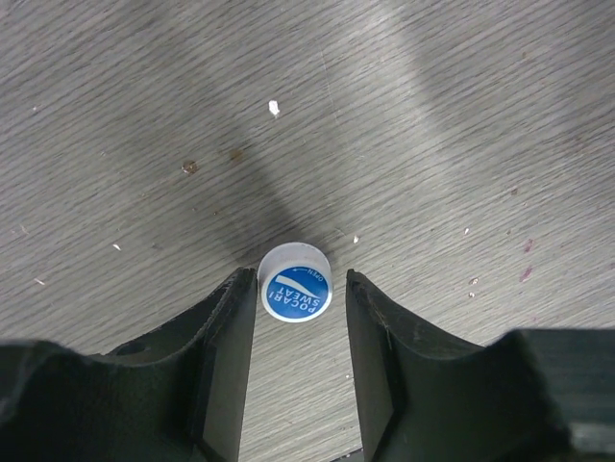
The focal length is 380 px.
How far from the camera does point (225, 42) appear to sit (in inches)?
4.75

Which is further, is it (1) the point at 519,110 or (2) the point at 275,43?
(1) the point at 519,110

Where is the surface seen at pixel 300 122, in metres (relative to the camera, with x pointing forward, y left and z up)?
(0.135, 0.003, 0.039)

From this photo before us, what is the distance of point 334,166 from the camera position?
14.3 cm

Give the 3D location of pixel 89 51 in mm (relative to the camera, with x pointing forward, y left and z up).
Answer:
(117, 68, 57)

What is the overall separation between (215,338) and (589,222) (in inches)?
6.88

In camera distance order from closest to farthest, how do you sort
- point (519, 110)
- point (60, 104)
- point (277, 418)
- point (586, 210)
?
1. point (60, 104)
2. point (519, 110)
3. point (586, 210)
4. point (277, 418)

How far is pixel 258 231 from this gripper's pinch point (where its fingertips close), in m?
0.025

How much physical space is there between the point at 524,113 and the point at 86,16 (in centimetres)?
15.4

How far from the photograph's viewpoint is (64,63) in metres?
0.117

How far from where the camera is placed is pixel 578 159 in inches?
6.13

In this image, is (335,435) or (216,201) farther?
(335,435)

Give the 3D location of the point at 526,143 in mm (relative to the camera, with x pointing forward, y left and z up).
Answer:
(149, -87, 36)

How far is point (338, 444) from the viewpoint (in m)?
0.214

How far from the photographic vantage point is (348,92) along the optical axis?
0.434 ft

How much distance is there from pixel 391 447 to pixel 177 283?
10.9 centimetres

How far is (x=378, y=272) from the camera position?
0.167m

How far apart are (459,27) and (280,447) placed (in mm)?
216

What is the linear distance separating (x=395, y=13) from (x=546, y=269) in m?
0.135

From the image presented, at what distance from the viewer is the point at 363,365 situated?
10.1 cm

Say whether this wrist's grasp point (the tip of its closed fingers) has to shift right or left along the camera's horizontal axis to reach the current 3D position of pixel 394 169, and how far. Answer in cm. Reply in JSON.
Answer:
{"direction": "right", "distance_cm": 3.7}

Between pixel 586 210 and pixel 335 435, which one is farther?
pixel 335 435

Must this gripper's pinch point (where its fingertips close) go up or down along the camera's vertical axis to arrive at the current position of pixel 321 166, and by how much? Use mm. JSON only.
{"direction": "up", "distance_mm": 43}

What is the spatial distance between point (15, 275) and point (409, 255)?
0.160 m

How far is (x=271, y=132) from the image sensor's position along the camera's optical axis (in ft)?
0.442

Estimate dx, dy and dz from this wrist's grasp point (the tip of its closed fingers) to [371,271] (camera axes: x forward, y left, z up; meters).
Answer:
(0.017, -0.031, 0.001)

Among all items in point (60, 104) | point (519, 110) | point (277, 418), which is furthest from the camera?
point (277, 418)
